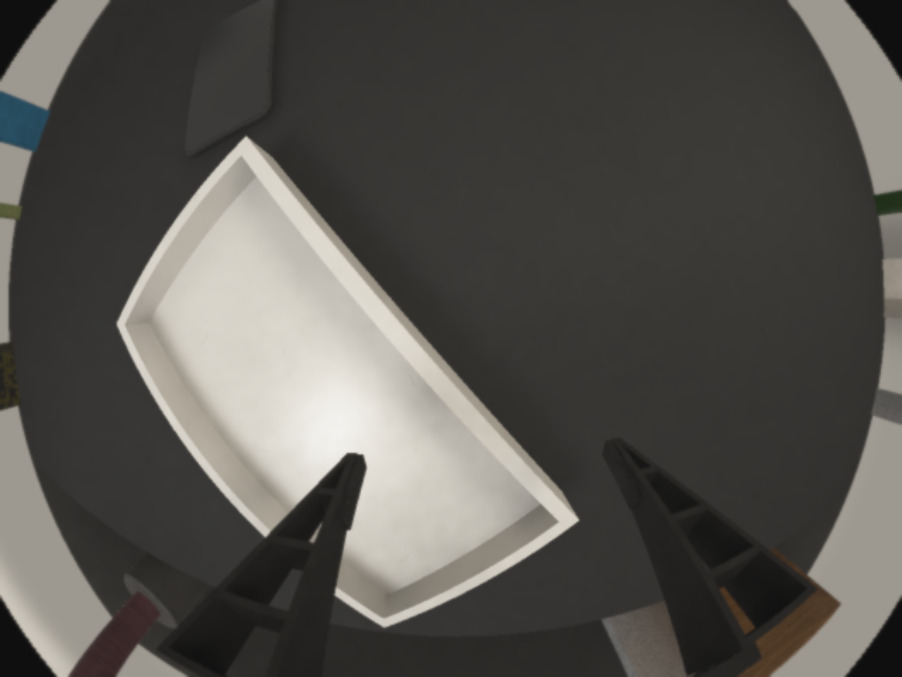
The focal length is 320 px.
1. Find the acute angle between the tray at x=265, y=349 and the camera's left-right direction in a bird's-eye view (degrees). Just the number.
49
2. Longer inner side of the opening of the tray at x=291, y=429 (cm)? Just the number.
23.6
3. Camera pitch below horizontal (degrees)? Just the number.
84
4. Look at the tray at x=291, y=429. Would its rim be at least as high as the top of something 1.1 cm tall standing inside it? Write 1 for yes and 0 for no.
1
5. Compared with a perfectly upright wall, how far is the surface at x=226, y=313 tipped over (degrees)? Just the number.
90
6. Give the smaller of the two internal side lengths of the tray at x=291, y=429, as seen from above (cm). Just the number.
12.4
